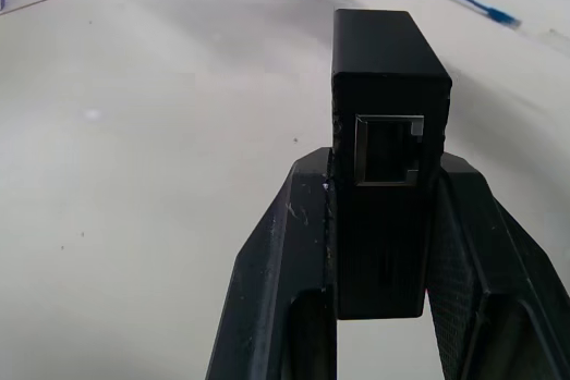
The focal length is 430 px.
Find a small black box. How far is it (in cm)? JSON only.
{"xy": [391, 84], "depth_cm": 7.3}
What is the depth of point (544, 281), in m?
0.062
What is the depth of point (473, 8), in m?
0.471
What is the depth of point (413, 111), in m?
0.074
